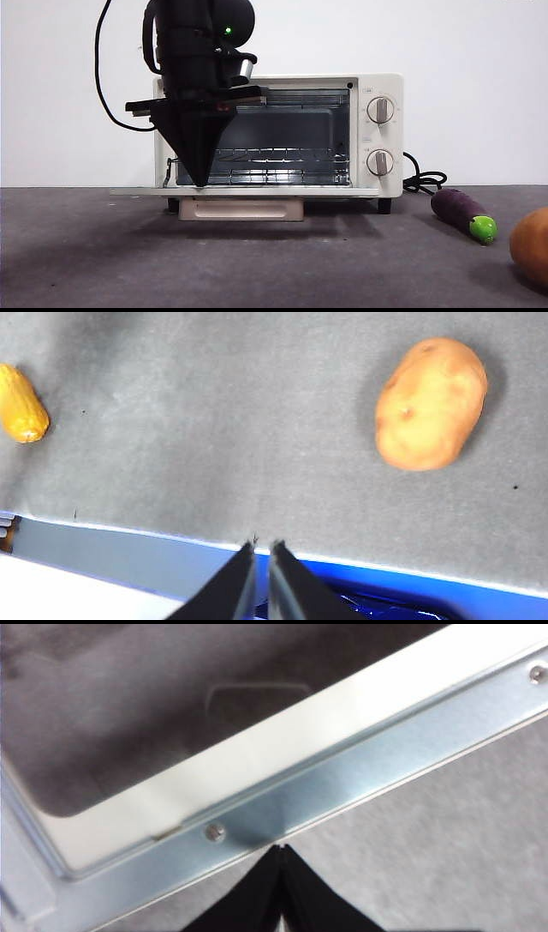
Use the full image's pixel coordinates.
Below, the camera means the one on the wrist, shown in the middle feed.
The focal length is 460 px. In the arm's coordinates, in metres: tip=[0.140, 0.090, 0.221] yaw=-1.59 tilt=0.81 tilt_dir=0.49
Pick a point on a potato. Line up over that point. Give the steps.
Potato: at (431, 404)
Going straight down, the gripper lands at: (407, 588)
Error right in the image ≈ 0.036 m
Error up in the image ≈ 0.107 m
Image right, in the arm's axes = (cos(yaw), sin(yaw)) = (cos(-1.59), sin(-1.59)) = (-0.019, -1.000)
Image up, in the arm's axes = (-sin(yaw), cos(yaw)) = (1.000, -0.019)
Move = error right × image right + error up × image up = 0.036 × (-0.019, -1.000) + 0.107 × (1.000, -0.019) = (0.106, -0.038) m
Target = tip + move = (0.140, 0.090) + (0.106, -0.038) = (0.246, 0.052) m
Length of the move = √(0.106² + (-0.038)²) = 0.113 m
Lined up before the move (within 0.02 m)? 0.113 ≥ 0.02, so no
